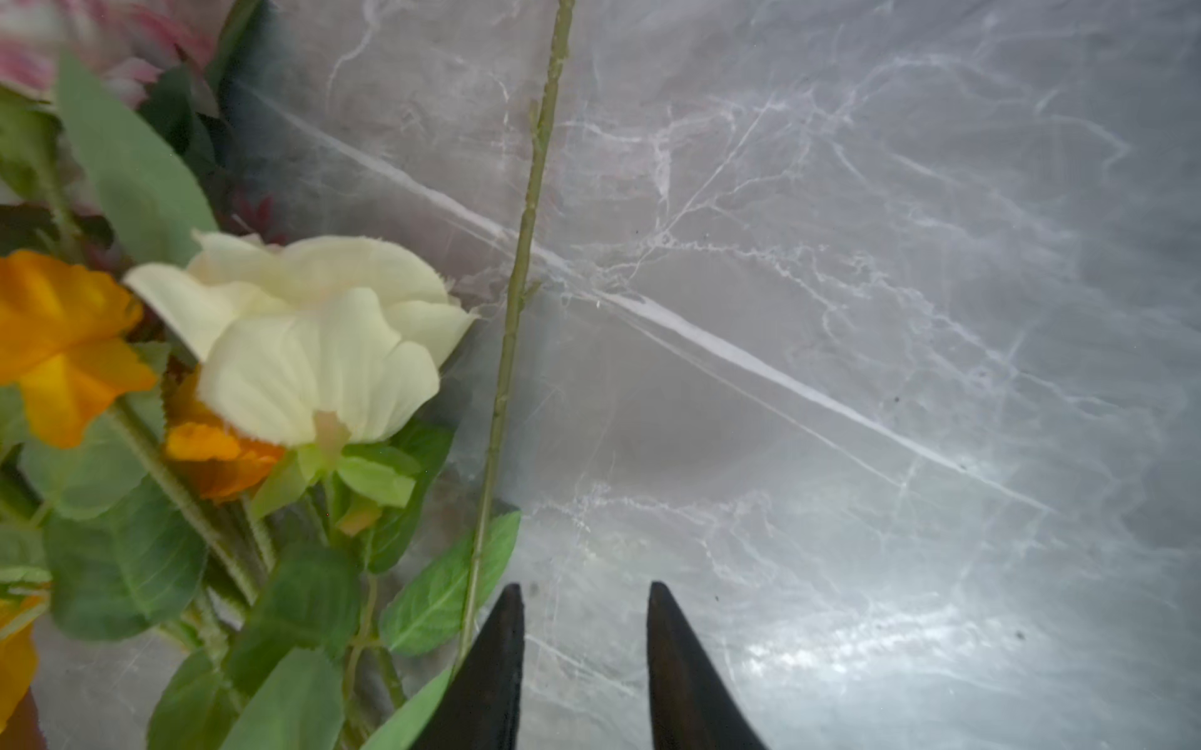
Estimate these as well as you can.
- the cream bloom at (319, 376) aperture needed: 1.4 inches
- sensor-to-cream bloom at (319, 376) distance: 4.1 inches
